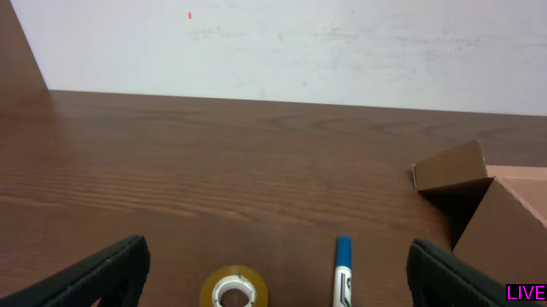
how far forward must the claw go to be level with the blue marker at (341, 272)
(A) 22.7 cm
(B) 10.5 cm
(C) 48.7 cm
(B)

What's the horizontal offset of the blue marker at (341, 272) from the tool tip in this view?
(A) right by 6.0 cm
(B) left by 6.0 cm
(A)

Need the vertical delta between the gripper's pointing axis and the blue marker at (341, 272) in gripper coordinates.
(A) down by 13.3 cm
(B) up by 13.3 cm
(A)

